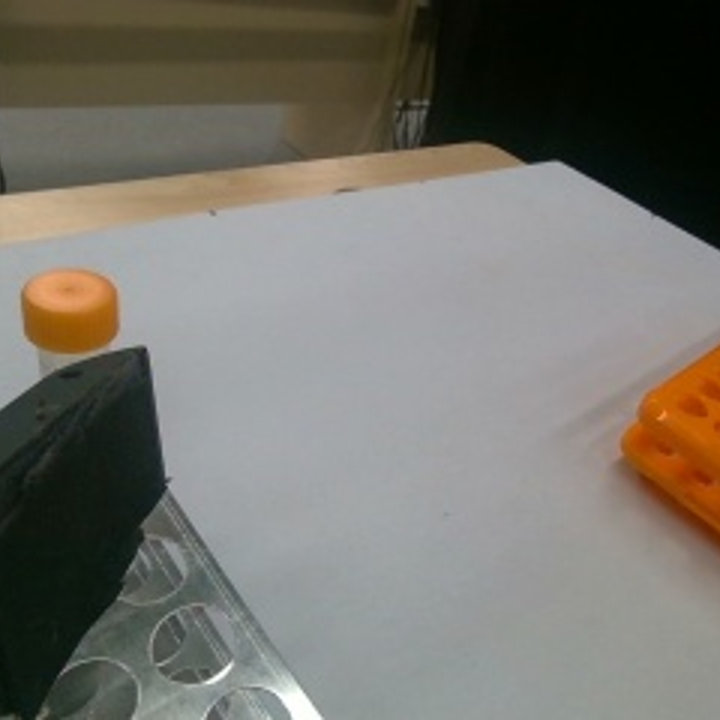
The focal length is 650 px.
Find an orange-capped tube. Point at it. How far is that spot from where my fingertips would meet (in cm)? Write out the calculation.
Where the fingertips would meet: at (465, 371), depth ≈ 11.2 cm
Orange-capped tube: at (70, 319), depth ≈ 14.9 cm
Forward = object depth - fingertip depth = 14.9 - 11.2 = 3.7 cm
Right of the fingertips ≈ -8.7 cm
Down from the fingertips ≈ -1.1 cm
Total distance = sqrt(forward^2 + right^2 + down^2) = sqrt(3.7^2 + (-8.7)^2 + (-1.1)^2) = 9.5 cm
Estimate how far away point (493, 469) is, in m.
0.32
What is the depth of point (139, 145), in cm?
204.0
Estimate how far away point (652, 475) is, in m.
0.31
